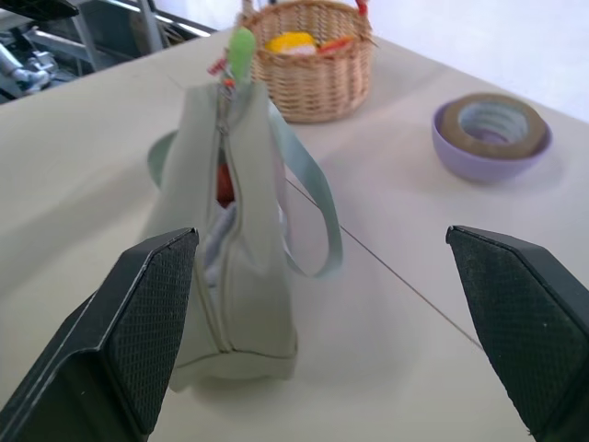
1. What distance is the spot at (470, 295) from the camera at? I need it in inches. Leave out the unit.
3.6
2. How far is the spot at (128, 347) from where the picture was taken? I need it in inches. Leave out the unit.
2.4
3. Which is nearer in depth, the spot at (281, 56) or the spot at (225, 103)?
spot at (225, 103)
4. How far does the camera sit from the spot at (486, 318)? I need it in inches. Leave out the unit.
3.3
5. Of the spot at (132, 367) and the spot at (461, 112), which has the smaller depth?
spot at (132, 367)
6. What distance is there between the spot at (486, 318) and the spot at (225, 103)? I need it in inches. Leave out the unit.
8.9
